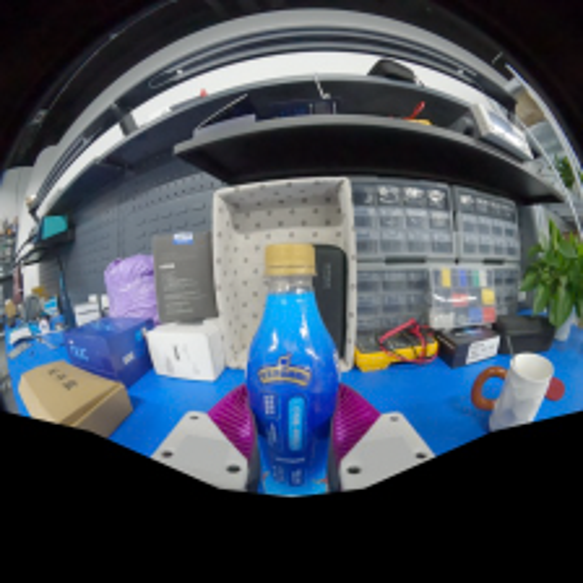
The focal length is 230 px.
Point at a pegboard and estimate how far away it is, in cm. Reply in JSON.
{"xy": [167, 196], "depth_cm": 64.6}
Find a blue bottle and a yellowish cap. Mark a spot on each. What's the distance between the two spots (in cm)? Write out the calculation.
Blue bottle: pixel (292, 368), depth ≈ 9.7 cm
Yellowish cap: pixel (282, 258), depth ≈ 10.5 cm
Difference in the image plane ≈ 4.9 cm
Depth difference = 10.5 - 9.7 = 0.8 cm
Straight-line distance = √(difference in the image plane² + depth difference²) = √(4.9² + 0.8²) = 5.0 cm
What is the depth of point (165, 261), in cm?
42.6
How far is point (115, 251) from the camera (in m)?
0.711
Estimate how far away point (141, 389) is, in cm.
32.1
